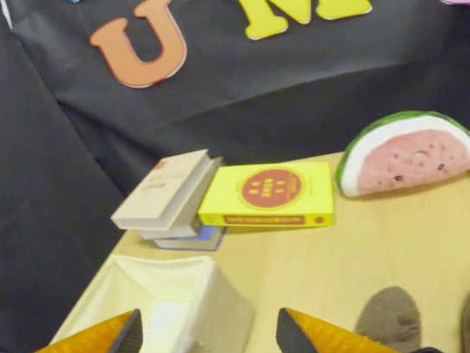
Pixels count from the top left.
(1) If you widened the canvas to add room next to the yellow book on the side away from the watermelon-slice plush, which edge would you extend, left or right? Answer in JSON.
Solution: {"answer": "left"}
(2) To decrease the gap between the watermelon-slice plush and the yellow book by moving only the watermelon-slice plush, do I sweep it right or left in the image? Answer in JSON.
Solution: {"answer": "left"}
